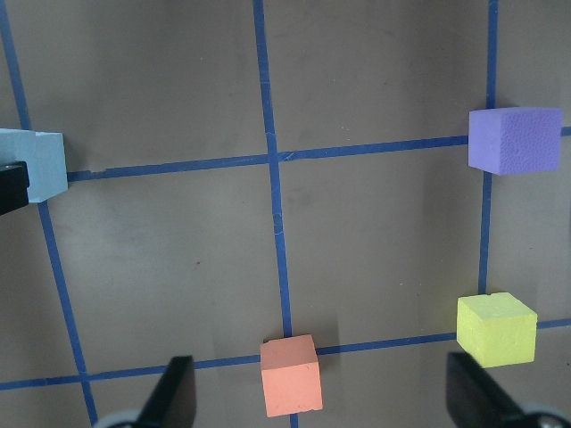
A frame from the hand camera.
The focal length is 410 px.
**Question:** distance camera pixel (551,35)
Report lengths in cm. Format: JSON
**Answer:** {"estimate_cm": 42.7}

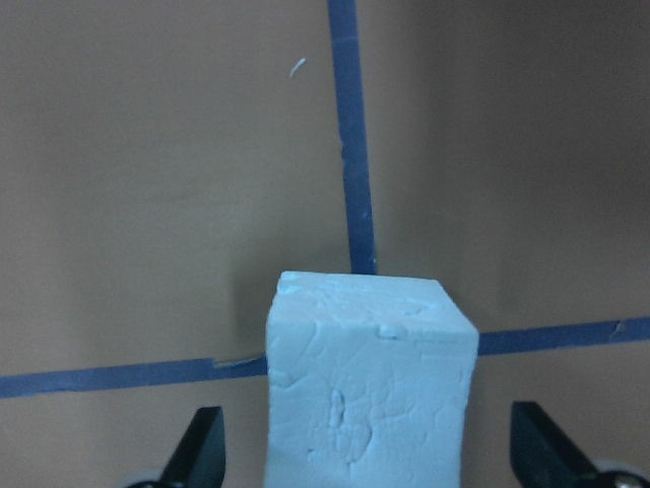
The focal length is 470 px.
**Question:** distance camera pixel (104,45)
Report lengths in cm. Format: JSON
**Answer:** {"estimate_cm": 16.9}

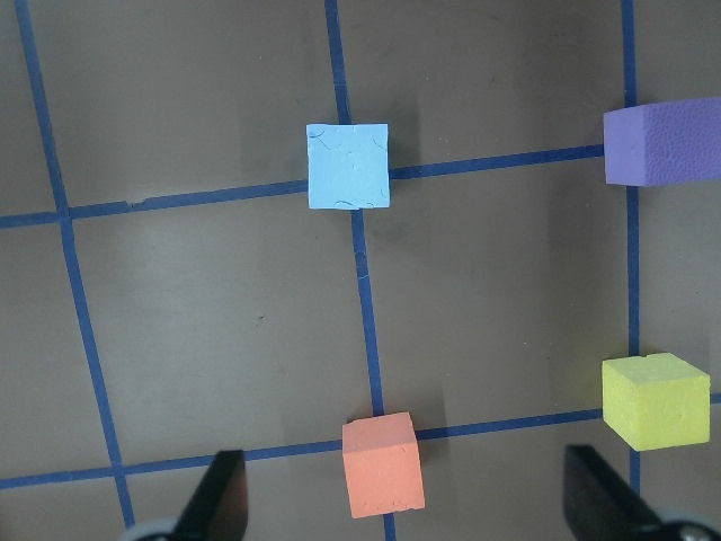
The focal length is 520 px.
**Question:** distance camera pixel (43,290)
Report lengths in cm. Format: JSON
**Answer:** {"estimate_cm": 45.1}

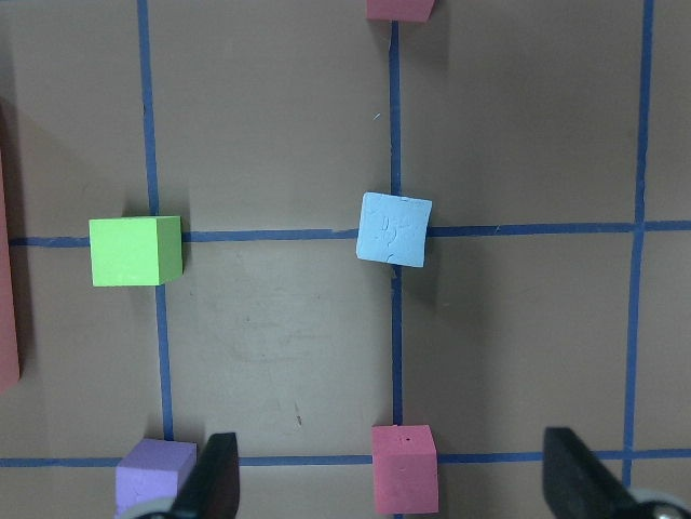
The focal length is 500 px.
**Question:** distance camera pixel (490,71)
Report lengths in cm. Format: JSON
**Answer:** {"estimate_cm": 48.0}

